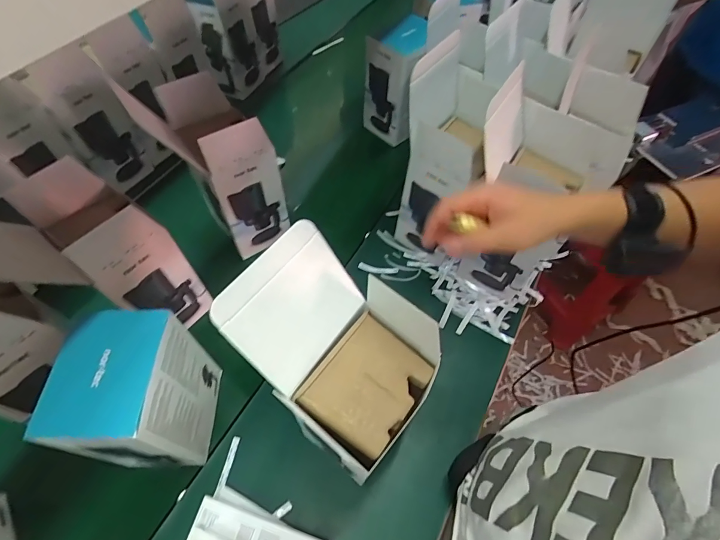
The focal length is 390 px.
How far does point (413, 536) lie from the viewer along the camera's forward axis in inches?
22.35

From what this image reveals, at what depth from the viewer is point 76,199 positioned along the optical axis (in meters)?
0.56

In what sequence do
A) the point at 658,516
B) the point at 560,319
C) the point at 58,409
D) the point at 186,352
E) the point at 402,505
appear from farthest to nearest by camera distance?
the point at 560,319
the point at 402,505
the point at 186,352
the point at 58,409
the point at 658,516

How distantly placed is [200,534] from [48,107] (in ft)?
2.41

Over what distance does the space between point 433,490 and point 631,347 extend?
1.12m

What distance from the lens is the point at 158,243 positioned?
1.813 ft

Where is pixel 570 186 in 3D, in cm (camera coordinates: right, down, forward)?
(33.5, -13.3, 61.9)

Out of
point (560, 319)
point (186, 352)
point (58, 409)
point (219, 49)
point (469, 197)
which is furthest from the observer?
point (560, 319)

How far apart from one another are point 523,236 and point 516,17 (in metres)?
0.43

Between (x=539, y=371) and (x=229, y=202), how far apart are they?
4.136 feet

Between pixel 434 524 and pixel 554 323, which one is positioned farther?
pixel 554 323

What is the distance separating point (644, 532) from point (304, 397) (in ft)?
0.99

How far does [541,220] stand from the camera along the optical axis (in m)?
0.37

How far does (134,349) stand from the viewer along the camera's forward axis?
45.8 cm

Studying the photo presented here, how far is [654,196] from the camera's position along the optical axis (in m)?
0.38

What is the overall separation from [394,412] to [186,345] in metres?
0.30

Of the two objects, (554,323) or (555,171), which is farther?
(554,323)

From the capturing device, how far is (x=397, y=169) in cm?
109.6

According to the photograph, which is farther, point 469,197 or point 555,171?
point 555,171

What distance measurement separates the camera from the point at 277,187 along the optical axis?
0.72 m

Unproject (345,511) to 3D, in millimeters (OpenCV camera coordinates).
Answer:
(-21, 364, 584)

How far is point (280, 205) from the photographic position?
757mm

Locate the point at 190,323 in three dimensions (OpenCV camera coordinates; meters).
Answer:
(-0.308, 0.097, 0.706)
